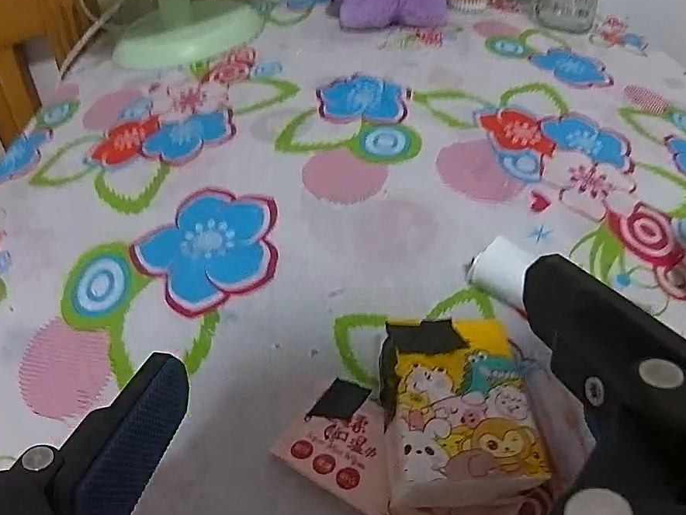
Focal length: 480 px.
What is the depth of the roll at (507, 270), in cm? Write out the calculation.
Real size ≈ 2.7 cm
Opposite edges: (492, 297), (520, 248)
Size in the image = √((520 − 492)² + (297 − 248)²) = 56 px
Distance = focal length × real size / size in the image = 480 × 2.7 / 56 = 23.1 cm
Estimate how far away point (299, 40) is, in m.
0.46
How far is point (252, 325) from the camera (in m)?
0.21
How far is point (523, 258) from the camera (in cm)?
22.4
